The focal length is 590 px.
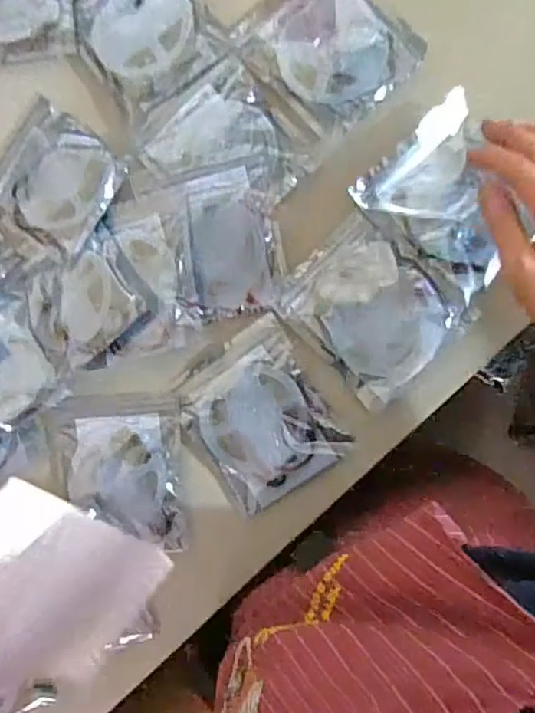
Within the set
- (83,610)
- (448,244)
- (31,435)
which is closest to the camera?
(83,610)

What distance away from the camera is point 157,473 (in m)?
0.548

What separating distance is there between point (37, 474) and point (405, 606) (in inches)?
16.25

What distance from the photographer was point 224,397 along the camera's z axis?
0.552 m

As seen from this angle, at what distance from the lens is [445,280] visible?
0.527 m

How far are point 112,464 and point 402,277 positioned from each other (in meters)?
0.319

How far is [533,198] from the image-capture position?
40.3 cm

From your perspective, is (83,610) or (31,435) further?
(31,435)

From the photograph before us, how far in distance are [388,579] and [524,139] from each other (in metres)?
0.315

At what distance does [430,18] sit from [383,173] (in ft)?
0.549

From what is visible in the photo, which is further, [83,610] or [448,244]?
[448,244]

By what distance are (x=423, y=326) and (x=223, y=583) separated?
0.302 meters

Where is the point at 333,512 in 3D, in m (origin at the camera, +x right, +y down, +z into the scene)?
(0.062, 0.149, 0.534)

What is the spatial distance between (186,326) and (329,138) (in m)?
0.218

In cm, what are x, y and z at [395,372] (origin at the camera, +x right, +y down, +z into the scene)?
(11.5, 1.9, 53.1)

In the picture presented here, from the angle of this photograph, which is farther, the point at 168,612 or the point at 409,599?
the point at 168,612

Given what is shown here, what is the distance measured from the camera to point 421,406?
52.4cm

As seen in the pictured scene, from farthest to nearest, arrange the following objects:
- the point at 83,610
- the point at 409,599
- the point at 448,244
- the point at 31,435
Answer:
the point at 31,435
the point at 448,244
the point at 83,610
the point at 409,599

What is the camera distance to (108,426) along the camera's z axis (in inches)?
22.24

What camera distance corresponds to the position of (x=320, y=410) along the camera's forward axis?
0.539 meters

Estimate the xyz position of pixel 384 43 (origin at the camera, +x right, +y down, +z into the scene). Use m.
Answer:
(0.106, -0.277, 0.572)

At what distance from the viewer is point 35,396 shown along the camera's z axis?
0.556 meters

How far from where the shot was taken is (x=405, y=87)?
567 mm
